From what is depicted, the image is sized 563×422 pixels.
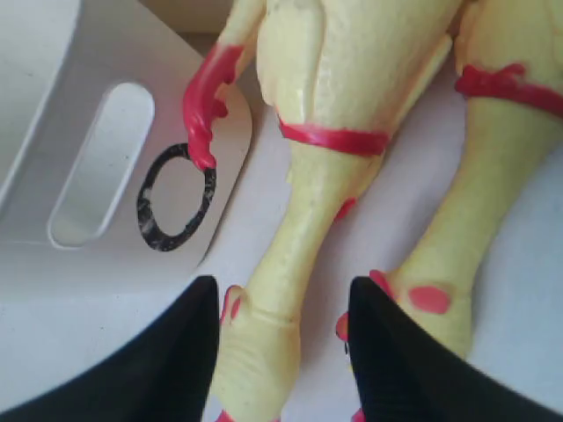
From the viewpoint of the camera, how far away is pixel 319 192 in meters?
0.19

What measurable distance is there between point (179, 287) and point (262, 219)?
7.9cm

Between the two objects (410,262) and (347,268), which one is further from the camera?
(347,268)

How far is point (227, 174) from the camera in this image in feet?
0.94

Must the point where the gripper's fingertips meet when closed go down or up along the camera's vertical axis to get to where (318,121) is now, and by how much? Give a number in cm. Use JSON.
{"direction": "up", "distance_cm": 6.1}

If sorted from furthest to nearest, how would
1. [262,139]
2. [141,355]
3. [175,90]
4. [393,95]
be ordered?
[262,139]
[175,90]
[393,95]
[141,355]

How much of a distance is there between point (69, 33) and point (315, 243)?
0.440 feet

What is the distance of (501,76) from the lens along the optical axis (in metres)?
0.17

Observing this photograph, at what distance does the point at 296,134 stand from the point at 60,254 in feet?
0.39

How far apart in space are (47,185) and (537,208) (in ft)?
0.72

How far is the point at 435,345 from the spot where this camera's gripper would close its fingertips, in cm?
4.6

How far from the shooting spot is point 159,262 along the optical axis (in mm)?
257

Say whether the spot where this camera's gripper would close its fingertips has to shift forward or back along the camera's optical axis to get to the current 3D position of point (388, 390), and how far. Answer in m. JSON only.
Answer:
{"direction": "back", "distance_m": 0.037}

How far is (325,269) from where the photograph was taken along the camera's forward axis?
25.3 centimetres

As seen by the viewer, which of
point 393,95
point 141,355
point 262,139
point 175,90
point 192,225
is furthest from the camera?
point 262,139

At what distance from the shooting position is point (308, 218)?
19.4 centimetres

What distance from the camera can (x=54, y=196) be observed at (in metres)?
0.18

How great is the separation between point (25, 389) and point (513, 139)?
0.40m

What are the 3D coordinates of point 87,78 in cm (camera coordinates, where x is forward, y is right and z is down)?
(18.2, -8.1, -4.7)

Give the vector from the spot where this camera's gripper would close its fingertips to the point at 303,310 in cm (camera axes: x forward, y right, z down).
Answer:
(13.4, 1.1, 3.8)

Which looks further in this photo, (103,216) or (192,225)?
(192,225)

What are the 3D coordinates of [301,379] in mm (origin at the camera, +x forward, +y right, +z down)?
(244, 12, 106)

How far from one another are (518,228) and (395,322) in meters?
0.15

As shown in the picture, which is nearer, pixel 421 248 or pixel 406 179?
pixel 421 248

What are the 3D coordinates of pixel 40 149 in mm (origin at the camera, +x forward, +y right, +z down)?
(174, -95, -17)

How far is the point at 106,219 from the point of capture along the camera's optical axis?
0.699 ft

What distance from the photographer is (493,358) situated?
201 mm
